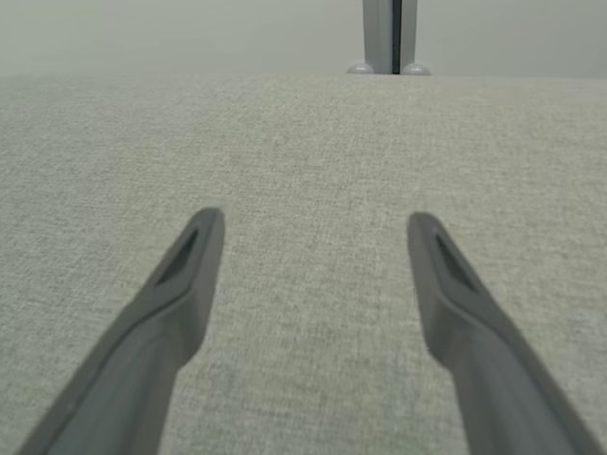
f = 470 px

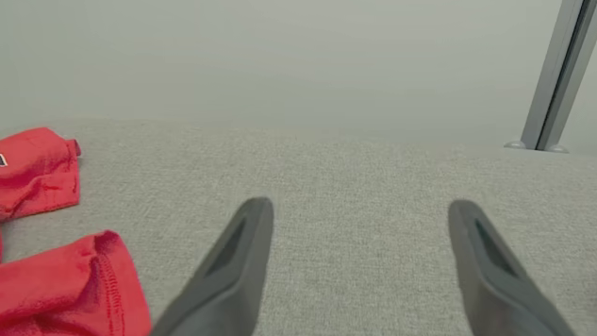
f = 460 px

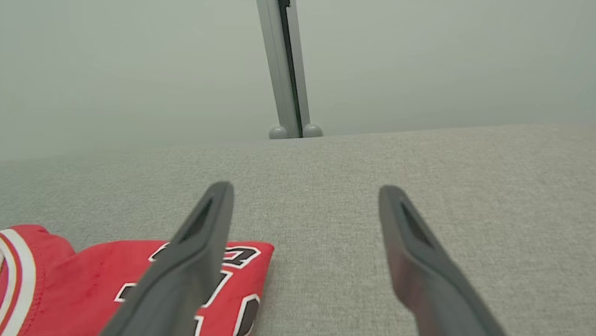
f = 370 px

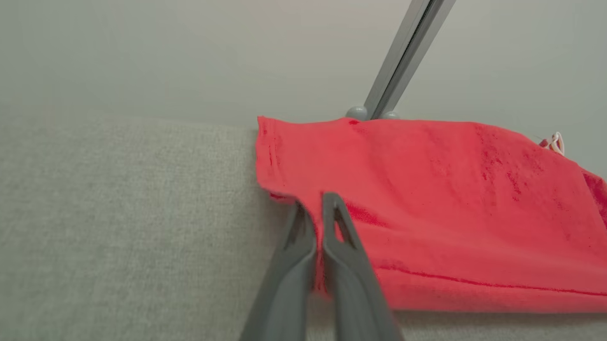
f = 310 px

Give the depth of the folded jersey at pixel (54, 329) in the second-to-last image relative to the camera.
22.5 centimetres
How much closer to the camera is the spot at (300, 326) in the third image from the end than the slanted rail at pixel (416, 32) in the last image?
26.6 centimetres
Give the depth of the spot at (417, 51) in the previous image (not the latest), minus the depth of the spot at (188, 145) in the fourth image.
39.7 centimetres
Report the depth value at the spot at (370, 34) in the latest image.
48.5 centimetres
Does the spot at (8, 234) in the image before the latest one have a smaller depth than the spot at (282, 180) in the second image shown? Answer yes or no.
Yes
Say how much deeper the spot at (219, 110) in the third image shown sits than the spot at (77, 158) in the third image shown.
25.2 centimetres
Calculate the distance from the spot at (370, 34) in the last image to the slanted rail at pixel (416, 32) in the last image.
8.1 centimetres
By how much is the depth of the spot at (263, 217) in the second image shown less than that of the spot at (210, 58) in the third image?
61.1 centimetres
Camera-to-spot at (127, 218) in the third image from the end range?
31.5 centimetres
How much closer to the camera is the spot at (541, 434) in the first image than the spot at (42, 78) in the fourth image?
43.5 centimetres
